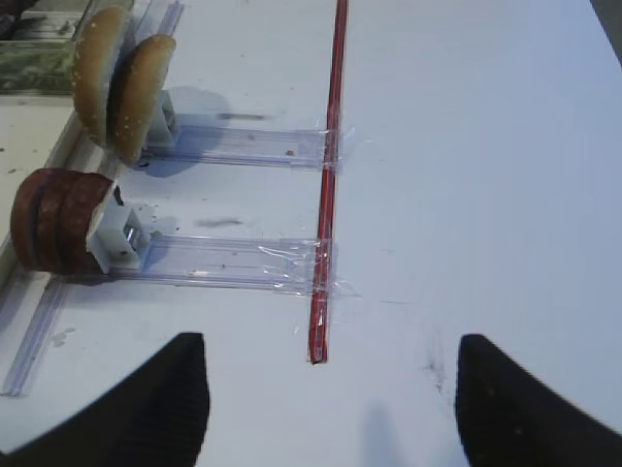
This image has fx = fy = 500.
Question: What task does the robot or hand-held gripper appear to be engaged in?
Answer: Assembling a toy burger

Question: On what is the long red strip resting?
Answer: The long red strip is resting on a white tabletop.

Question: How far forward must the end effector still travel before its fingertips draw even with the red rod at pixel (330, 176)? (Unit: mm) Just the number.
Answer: 275

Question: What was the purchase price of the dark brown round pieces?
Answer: The price of the dark brown round pieces cannot be determined from the photo.

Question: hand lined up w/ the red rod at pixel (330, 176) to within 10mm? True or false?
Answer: False

